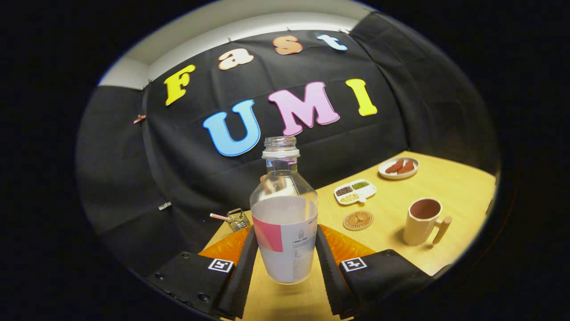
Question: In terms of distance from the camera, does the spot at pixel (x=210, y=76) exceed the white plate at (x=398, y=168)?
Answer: yes

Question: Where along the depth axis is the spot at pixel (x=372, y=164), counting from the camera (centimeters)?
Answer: about 88.4 centimeters

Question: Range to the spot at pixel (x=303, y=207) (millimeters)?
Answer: about 107 millimeters

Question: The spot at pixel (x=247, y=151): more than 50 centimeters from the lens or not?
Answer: yes

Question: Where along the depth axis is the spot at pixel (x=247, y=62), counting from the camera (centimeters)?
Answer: about 69.8 centimeters

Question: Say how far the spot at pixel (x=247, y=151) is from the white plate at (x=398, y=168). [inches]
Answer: about 30.6 inches

